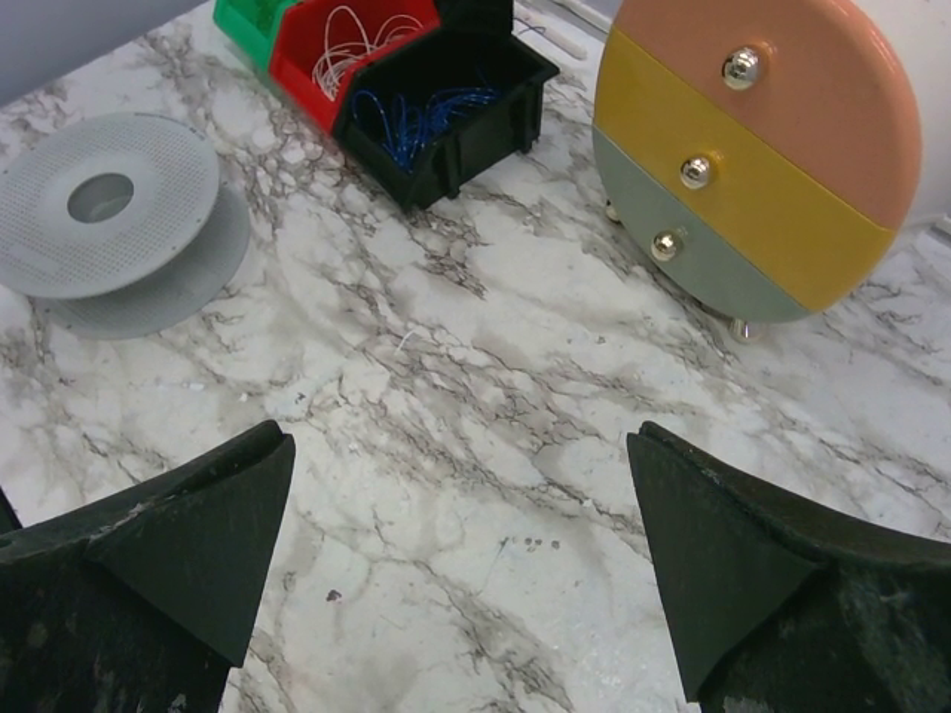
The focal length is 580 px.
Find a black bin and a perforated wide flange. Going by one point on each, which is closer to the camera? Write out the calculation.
Black bin: at (443, 60), depth ≈ 56.1 cm
Perforated wide flange: at (113, 193), depth ≈ 49.4 cm
Depths: 49.4 < 56.1
Closer: perforated wide flange
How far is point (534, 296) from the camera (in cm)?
49.5
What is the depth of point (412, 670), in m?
0.372
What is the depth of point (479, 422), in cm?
44.6
